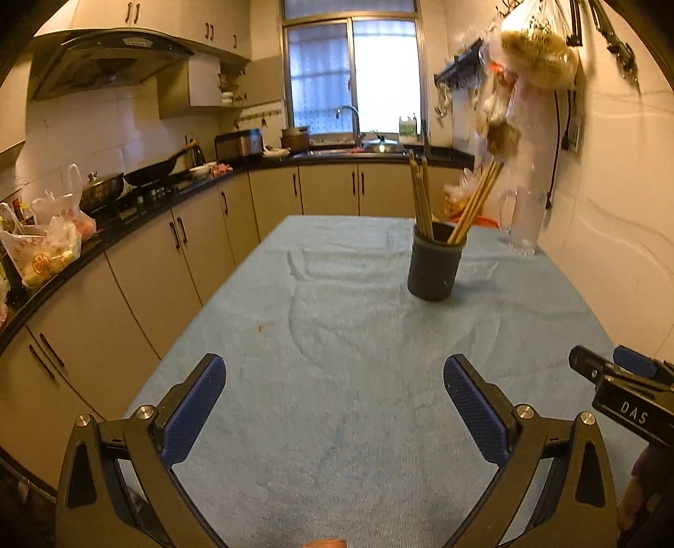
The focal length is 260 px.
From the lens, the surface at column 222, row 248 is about 54in away.
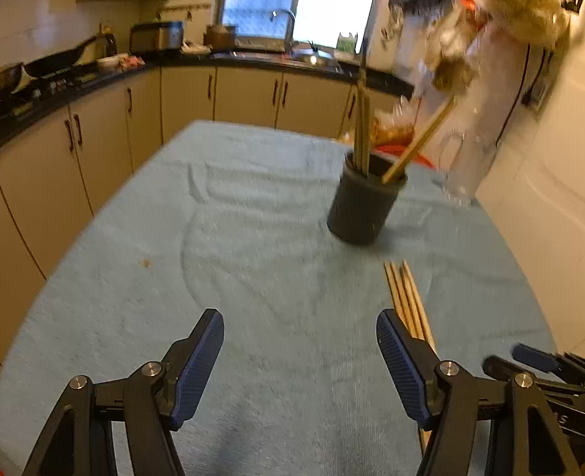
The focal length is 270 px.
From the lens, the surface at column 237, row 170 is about 17in away.
